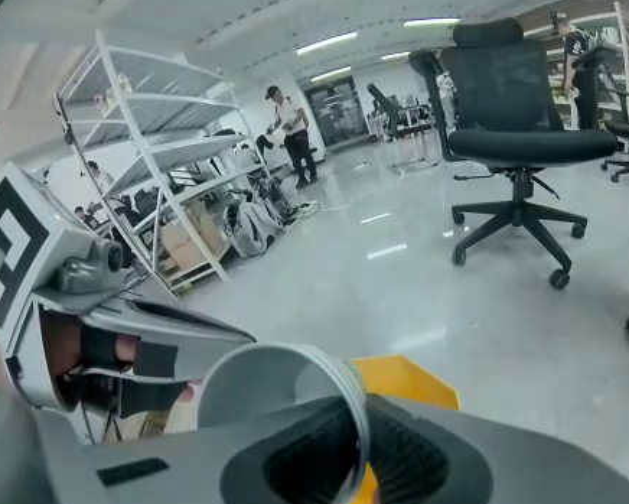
What's the depth to the paper cup @ <258, 384> in metres?
Answer: 0.109
Find the depth of pixel <241, 252>. Answer in metres.
Answer: 1.744
How far from the camera would you say pixel <420, 387> is in metres?
Answer: 0.234
Which is more close to camera, pixel <257, 224> or pixel <286, 223>?
Answer: pixel <257, 224>
What's the range from the camera to pixel <251, 406> in metres?
Answer: 0.106
Could you estimate how far pixel <511, 122> is from the camera in metres?
Answer: 0.672
Distance from the paper cup @ <258, 384> to pixel <511, 122> in metres?
Answer: 1.239
Camera-to-pixel <316, 318> range in metres?
Answer: 0.838
